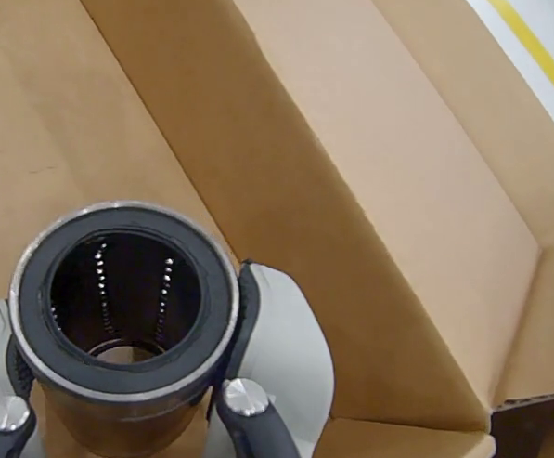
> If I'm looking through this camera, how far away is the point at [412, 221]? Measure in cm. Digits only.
15.4
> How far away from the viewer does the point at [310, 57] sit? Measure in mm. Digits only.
165
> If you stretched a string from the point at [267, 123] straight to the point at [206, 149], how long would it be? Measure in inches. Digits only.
1.4
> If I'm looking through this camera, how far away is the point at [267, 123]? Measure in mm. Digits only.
152
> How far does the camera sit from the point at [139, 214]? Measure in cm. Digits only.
11.0
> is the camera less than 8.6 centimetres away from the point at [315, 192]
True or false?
false
